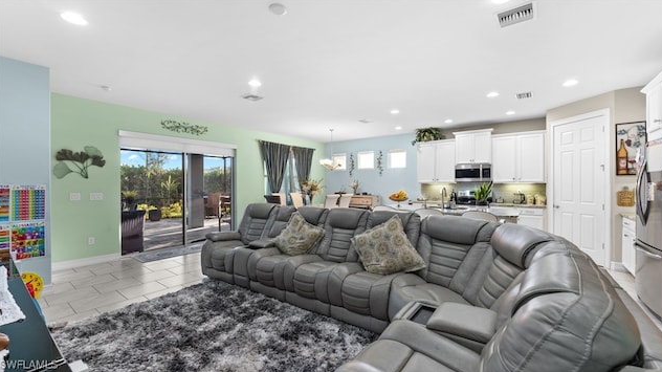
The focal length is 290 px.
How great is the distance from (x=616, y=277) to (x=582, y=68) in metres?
2.88

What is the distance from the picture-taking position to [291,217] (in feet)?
12.3

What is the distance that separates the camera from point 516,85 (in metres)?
3.98

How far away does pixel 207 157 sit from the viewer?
20.6 ft

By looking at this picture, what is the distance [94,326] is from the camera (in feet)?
8.41

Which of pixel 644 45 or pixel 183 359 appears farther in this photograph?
pixel 644 45

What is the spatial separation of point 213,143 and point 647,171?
676 cm

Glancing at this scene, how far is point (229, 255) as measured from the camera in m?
3.55

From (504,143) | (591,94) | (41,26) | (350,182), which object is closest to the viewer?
(41,26)

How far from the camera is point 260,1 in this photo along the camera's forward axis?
2.19 meters

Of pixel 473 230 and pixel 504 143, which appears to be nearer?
pixel 473 230

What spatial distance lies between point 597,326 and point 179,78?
170 inches

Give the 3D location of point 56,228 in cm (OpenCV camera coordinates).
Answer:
(-412, 64, 433)

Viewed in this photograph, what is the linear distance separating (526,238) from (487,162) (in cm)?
503

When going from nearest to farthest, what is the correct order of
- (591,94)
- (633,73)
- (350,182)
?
(633,73), (591,94), (350,182)

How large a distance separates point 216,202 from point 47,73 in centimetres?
360

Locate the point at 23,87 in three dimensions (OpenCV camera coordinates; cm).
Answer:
(-346, -111, 325)

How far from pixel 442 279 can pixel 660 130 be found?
2.89m

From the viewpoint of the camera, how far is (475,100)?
15.2 ft

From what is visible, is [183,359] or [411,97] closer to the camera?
[183,359]

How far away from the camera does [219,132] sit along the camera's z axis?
642 cm

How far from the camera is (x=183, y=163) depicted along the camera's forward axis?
230 inches

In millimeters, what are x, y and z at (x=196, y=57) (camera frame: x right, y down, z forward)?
(-1448, -1385, 3105)
